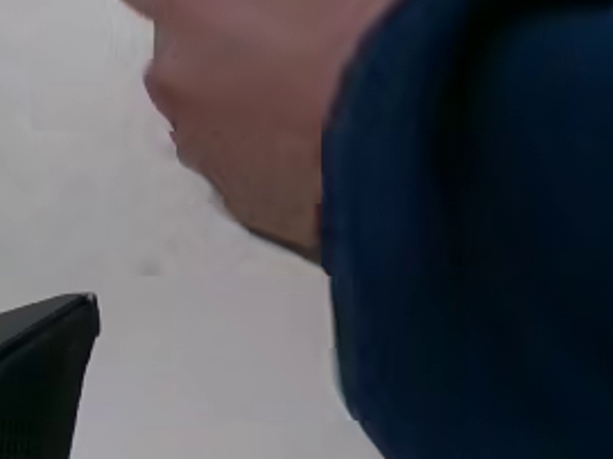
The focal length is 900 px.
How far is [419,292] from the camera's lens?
5.12 inches

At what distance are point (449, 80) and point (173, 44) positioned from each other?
119 millimetres

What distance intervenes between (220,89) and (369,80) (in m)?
0.090

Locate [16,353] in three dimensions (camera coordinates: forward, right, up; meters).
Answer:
(0.079, -0.026, -0.011)

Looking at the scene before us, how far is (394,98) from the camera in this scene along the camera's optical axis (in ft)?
0.444

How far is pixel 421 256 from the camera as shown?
0.428 feet

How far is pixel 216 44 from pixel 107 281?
0.080m

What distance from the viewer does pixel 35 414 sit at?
81mm

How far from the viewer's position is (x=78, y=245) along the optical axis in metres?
0.273

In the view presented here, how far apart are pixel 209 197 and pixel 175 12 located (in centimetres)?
6.2

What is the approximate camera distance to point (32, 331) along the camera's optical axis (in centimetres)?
8.5

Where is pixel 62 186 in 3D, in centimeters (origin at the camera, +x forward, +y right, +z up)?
(29.2, -8.0, 1.4)

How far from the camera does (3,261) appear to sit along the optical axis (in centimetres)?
27.4

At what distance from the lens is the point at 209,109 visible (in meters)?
0.229

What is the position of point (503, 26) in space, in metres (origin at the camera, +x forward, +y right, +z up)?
(0.138, 0.030, 0.032)

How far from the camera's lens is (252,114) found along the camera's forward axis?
215mm
